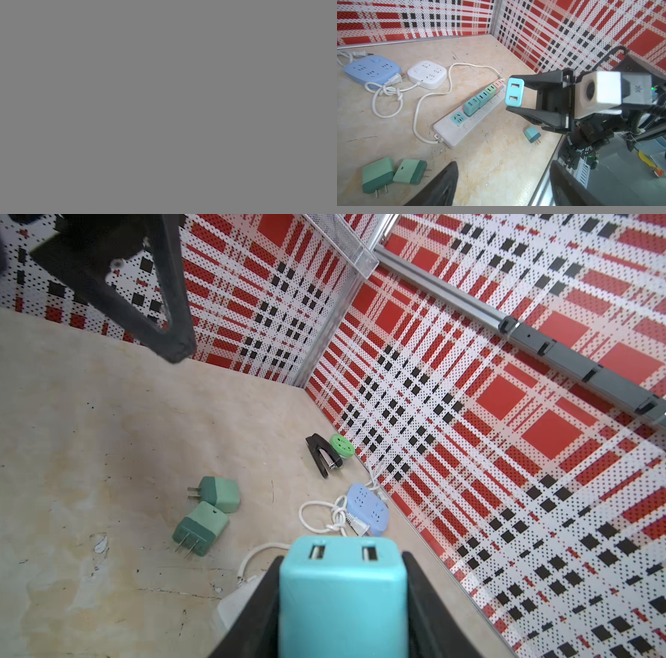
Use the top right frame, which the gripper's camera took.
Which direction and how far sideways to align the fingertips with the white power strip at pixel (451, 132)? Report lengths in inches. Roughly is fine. 5 in to the left
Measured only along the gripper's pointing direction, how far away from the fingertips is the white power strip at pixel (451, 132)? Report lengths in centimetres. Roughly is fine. About 18 cm
